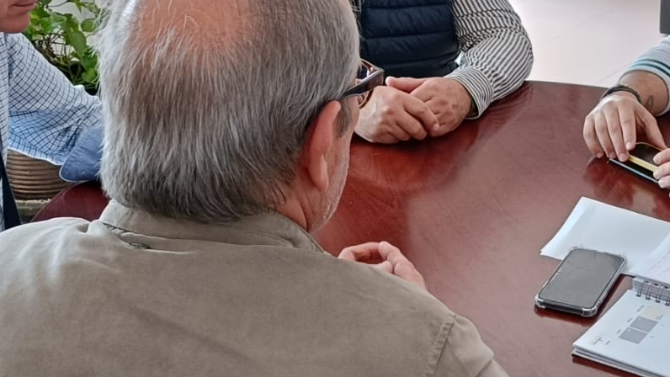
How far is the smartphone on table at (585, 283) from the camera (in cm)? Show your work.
Edge pixels: (536, 307), (623, 259)
Real size ≈ 12.0 cm
Size in the image = sqrt((623 - 536)^2 + (307 - 259)^2) = 99 px
Focal length ≈ 1180 px
Depth = focal length * real size / size in the image = 1180 * 12.0 / 99 = 143.0 cm
